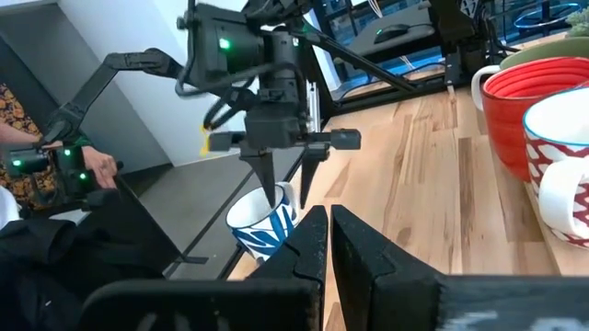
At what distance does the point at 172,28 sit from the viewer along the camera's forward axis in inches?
117.37

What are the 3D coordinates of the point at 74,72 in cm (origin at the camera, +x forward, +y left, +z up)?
(339.4, 259.9, 108.8)

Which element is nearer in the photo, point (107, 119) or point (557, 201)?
point (557, 201)

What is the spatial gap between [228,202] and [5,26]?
2892mm

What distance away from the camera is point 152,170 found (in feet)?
13.498

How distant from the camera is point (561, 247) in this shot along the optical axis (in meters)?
0.245

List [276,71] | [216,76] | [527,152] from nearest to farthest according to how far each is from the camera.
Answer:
[527,152]
[216,76]
[276,71]

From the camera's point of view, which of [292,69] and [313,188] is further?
[313,188]

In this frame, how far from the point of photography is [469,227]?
0.352 meters

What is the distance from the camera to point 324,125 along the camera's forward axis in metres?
0.803

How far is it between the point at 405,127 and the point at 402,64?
529 millimetres

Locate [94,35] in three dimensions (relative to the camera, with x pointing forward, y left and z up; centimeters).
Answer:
(327.3, 228.2, 145.7)

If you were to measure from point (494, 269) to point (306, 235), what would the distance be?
1.001 feet

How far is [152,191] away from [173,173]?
14.50 inches

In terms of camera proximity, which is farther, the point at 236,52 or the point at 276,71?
the point at 276,71

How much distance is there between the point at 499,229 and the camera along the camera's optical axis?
0.334 meters

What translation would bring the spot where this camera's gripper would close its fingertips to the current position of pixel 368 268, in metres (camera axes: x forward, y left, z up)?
(-0.046, -0.004, -0.003)

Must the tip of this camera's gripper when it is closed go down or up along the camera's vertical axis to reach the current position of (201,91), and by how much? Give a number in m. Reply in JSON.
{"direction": "up", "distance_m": 0.095}

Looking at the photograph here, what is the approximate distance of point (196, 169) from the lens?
3.629 meters

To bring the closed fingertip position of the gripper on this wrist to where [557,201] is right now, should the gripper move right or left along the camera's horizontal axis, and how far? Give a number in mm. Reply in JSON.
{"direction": "right", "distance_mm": 155}

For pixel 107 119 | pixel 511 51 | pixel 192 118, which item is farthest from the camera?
pixel 107 119

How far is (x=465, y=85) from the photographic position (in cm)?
65.2

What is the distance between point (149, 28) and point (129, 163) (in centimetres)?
181.7

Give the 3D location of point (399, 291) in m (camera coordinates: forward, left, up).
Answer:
(0.050, -0.017, -0.021)

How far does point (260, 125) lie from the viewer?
0.968ft

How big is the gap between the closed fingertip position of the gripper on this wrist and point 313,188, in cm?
45.7

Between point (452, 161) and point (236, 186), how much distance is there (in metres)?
2.470
